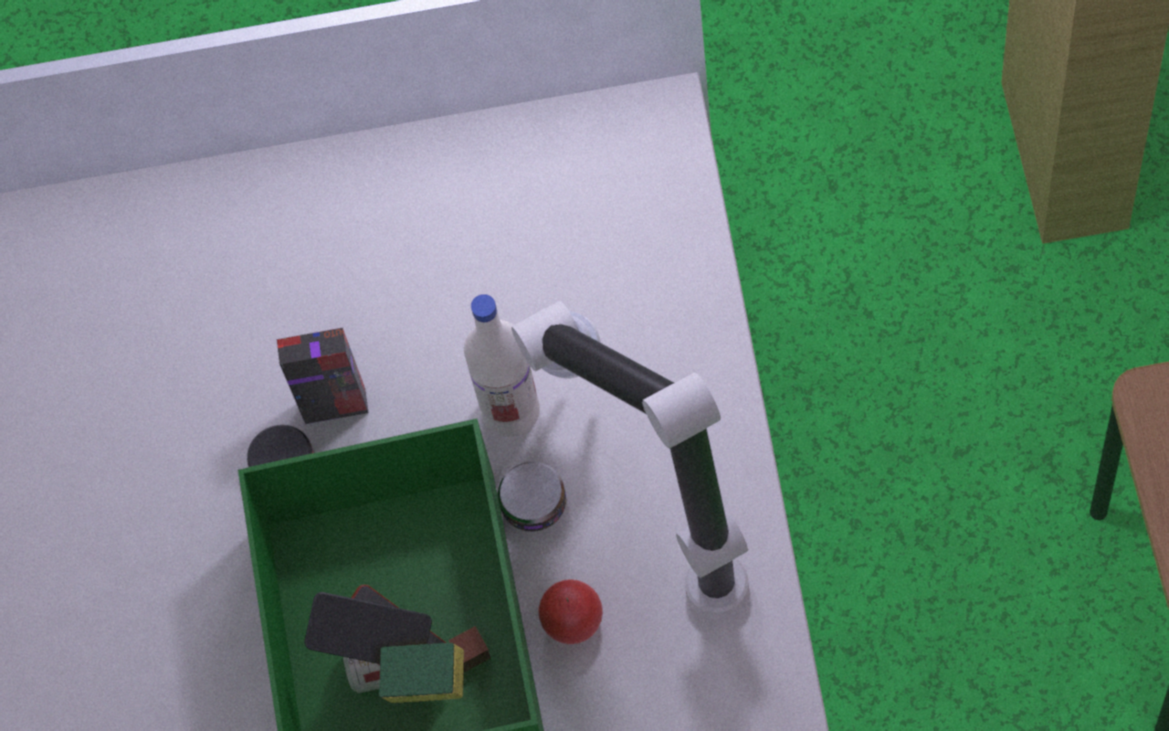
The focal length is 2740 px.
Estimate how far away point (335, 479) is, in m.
3.416
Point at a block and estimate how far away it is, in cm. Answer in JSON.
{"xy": [471, 648], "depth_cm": 336.9}
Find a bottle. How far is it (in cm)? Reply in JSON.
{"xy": [500, 372], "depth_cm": 335.7}
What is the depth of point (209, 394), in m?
3.590
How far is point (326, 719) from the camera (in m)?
3.380
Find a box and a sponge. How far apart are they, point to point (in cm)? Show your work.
Box: pixel (322, 376), depth: about 344.2 cm
Sponge: pixel (421, 672), depth: about 322.6 cm
Gap across the image: about 37.5 cm
Depth gap = 344.2 - 322.6 = 21.6 cm
Total distance = sqrt(gap across the image^2 + depth gap^2) = sqrt(37.5^2 + 21.6^2) = 43.3 cm
